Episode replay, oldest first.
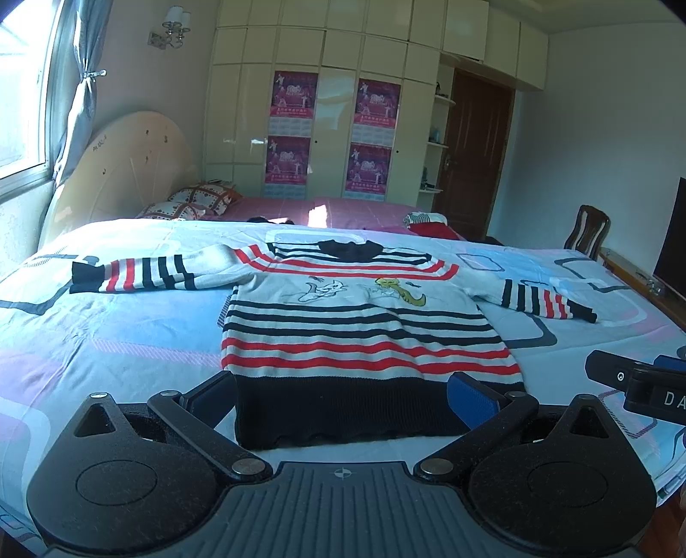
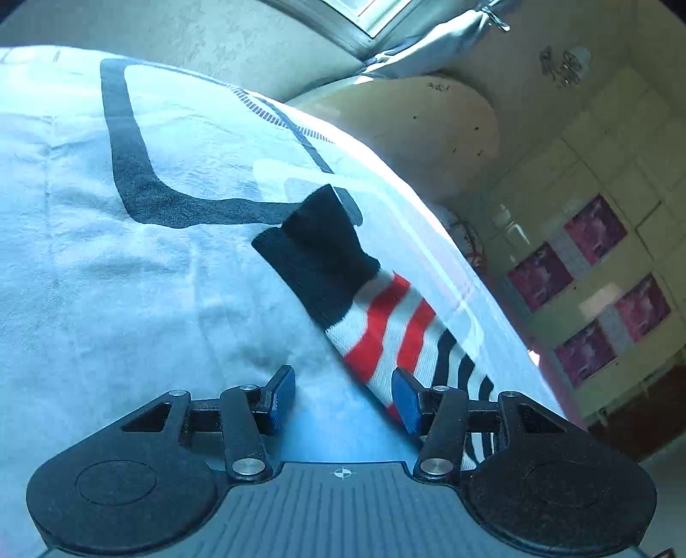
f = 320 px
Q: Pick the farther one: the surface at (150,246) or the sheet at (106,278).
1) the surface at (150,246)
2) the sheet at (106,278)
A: 1) the surface at (150,246)
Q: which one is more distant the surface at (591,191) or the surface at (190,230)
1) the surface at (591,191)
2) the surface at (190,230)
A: 1) the surface at (591,191)
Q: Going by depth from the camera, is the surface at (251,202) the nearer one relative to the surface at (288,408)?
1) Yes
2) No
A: 2) No
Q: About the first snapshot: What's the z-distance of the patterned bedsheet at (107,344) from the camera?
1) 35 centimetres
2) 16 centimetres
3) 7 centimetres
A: 1) 35 centimetres
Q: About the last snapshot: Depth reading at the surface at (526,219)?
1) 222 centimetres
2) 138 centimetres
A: 1) 222 centimetres
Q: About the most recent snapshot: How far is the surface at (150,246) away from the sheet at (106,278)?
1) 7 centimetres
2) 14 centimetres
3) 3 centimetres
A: 3) 3 centimetres
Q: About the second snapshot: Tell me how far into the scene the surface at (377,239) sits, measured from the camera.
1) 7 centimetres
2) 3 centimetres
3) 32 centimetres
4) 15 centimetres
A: 3) 32 centimetres
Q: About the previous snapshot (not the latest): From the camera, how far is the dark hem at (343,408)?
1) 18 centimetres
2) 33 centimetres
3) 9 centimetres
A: 2) 33 centimetres
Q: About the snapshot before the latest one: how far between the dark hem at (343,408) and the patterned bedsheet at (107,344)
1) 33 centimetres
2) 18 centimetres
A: 1) 33 centimetres
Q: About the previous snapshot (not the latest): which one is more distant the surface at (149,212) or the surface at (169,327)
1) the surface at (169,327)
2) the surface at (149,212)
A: 2) the surface at (149,212)
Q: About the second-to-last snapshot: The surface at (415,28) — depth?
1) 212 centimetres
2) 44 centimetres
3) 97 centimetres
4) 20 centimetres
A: 1) 212 centimetres
